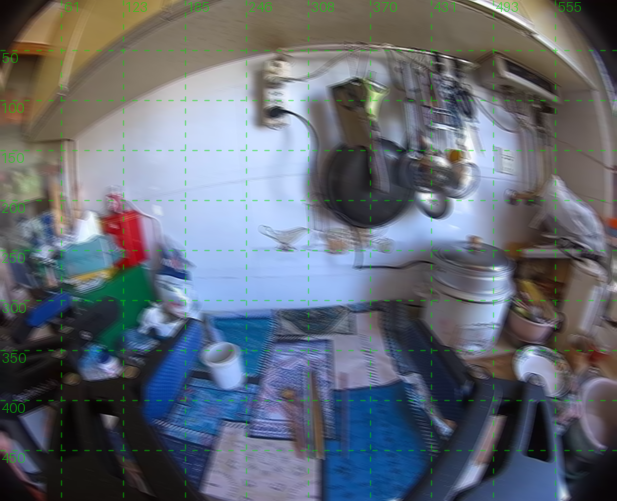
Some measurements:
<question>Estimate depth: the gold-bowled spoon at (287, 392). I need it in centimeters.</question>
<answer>48.8</answer>
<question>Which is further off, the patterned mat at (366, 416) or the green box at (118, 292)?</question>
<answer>green box</answer>
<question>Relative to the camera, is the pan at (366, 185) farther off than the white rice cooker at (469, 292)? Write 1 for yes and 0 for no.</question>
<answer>1</answer>
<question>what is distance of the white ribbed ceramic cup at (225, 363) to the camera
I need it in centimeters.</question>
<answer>47.0</answer>
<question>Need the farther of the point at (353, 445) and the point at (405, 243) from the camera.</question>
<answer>point at (405, 243)</answer>
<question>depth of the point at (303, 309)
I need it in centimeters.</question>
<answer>74.4</answer>
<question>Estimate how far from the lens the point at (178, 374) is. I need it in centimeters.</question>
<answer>7.6</answer>
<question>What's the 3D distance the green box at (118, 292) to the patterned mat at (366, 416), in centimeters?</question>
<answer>75.9</answer>
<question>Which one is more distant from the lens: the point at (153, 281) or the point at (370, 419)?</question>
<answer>point at (153, 281)</answer>
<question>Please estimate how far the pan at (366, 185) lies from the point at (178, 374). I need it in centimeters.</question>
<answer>54.6</answer>
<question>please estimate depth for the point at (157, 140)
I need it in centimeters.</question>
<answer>61.1</answer>
